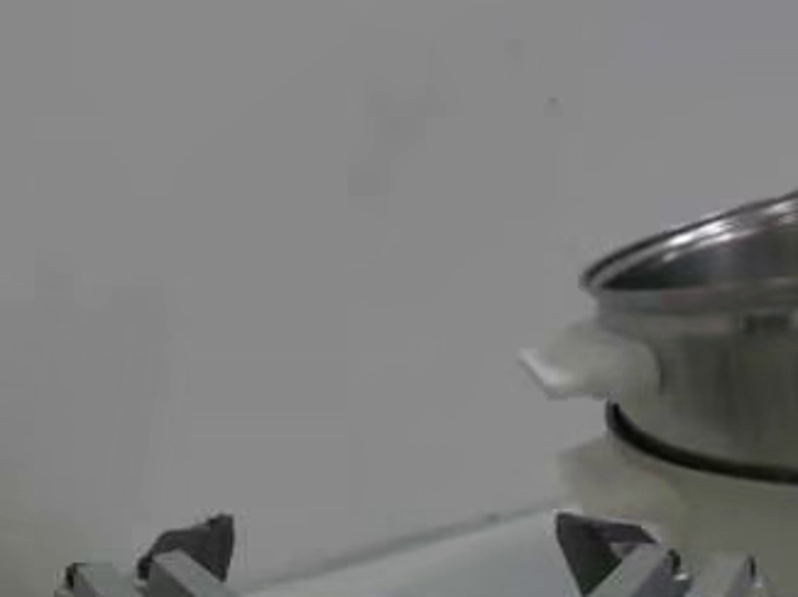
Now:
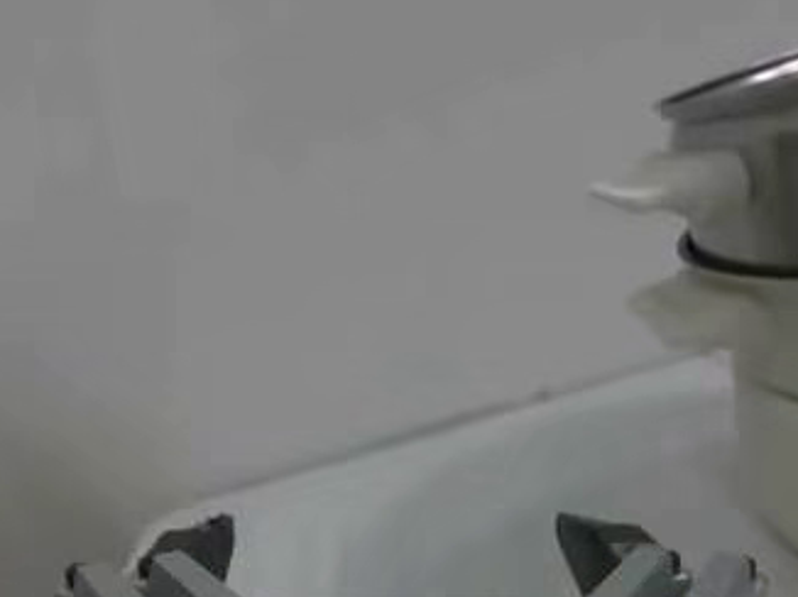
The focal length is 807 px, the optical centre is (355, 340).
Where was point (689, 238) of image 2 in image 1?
[615, 405]
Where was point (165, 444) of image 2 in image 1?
[115, 561]
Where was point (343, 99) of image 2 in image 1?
[300, 228]
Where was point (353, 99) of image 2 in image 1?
[309, 228]
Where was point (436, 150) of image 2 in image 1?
[390, 278]
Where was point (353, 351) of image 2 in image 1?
[306, 471]
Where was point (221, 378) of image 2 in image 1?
[174, 496]
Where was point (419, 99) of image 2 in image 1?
[373, 229]
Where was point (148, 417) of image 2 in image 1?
[99, 534]
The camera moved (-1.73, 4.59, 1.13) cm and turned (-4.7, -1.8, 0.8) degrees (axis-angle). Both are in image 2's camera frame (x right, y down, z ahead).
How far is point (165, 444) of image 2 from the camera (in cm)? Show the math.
Same point in image 1: (115, 561)
Lens distortion: small
With the camera's turn undone = (115, 561) rotated by (4.7, 1.8, -0.8) degrees = (149, 493)
Shift in y = 493 - 444 = 49 px
Pixels from centre = 493 - 340 = 153 px
Depth = (focal length · move down - pixels from centre · move ahead) / shift = (807 · 4.59 - 153 · 1.13) / 49 = (3704.13 - 172.89) / 49 = 3531.24 / 49 = 72.1 cm
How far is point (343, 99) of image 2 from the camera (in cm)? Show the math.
Same point in image 1: (300, 228)
Lens distortion: small
With the camera's turn undone = (300, 228) rotated by (4.7, 1.8, -0.8) degrees = (323, 160)
Shift in y = 160 - 99 = 61 px
Pixels from centre = 160 - 340 = -180 px
Depth = (focal length · move down - pixels from centre · move ahead) / shift = (807 · 4.59 - (-180) · 1.13) / 61 = (3704.13 - (-203.4)) / 61 = 3907.53 / 61 = 64.1 cm
